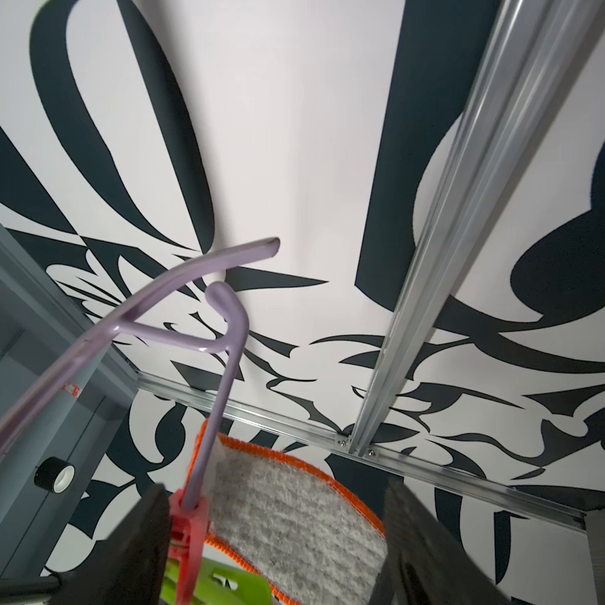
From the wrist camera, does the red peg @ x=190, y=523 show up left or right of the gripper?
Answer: left
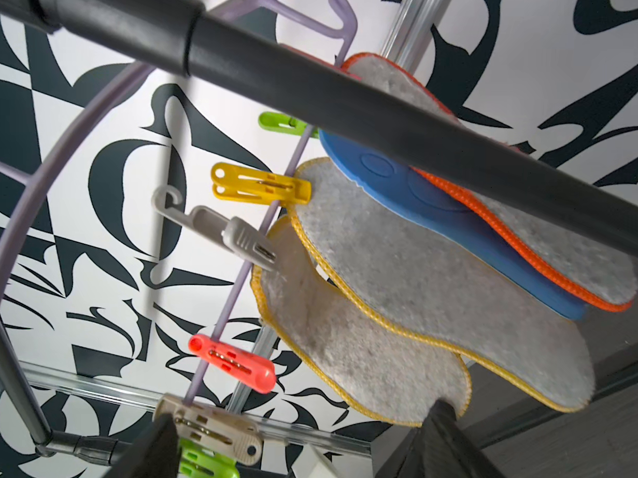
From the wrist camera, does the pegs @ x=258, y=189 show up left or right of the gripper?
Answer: left
